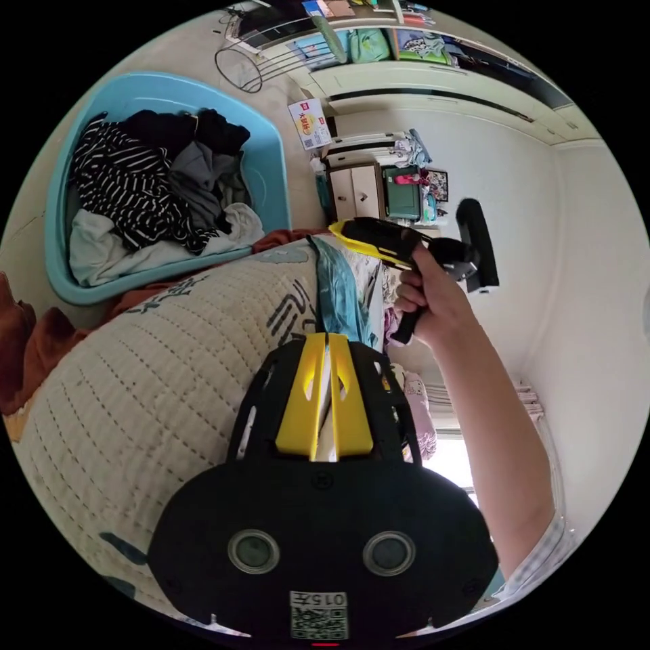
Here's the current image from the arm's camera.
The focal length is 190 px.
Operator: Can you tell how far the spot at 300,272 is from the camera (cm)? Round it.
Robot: 19 centimeters
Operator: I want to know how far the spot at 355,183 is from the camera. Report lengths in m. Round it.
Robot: 1.16 meters
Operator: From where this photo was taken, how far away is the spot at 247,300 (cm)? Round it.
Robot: 12 centimeters
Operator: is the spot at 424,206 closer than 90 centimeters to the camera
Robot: Nope
